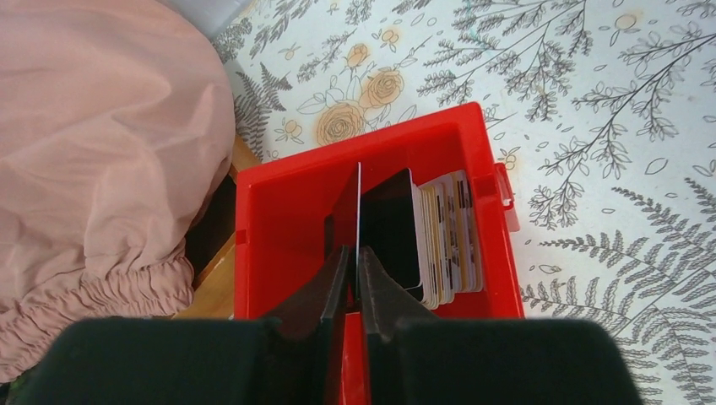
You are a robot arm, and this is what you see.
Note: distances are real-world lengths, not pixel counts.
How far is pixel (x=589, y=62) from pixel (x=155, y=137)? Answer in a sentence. The estimated distance from pixel (x=155, y=137) to pixel (x=589, y=62) is 23.6 centimeters.
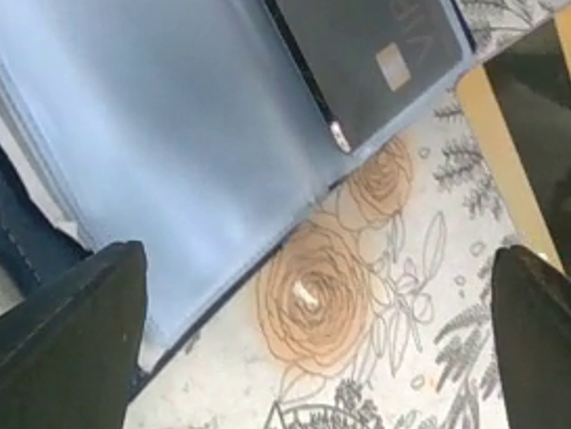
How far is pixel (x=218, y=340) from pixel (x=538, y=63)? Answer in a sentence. The estimated distance from pixel (x=538, y=63) to pixel (x=218, y=340) is 10.8 centimeters.
